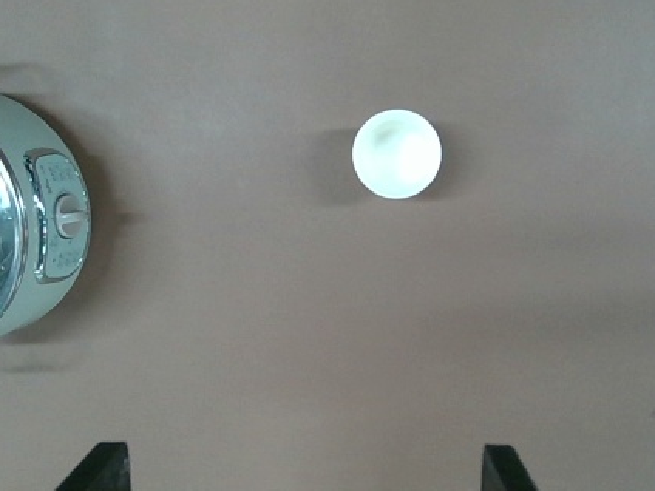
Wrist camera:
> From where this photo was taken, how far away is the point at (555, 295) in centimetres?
61.0 cm
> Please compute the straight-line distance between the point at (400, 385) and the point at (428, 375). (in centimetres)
3.1 cm
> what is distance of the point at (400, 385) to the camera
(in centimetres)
63.4 cm
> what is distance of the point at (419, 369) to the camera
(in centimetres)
63.0 cm
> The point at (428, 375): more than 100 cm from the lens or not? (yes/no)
No
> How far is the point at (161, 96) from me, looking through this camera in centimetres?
61.0 cm
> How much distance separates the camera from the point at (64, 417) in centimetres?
66.4 cm
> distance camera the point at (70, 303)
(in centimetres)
64.6 cm
